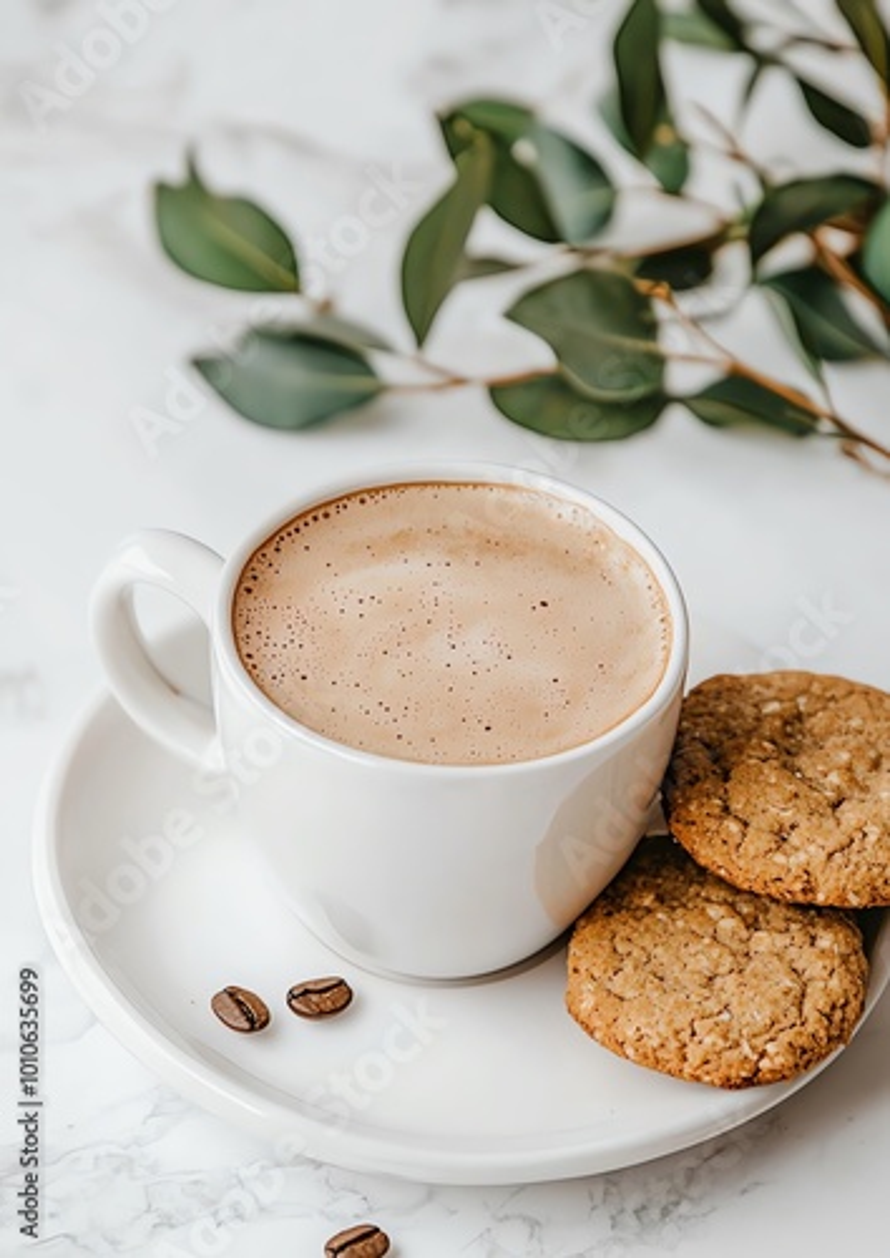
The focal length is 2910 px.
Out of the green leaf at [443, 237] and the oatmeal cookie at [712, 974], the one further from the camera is the green leaf.
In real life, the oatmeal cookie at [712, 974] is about 0.05 m long.
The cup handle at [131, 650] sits 0.56 m from the camera.
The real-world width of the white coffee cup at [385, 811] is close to 0.09 m.
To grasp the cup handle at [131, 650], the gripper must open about 0.02 m.
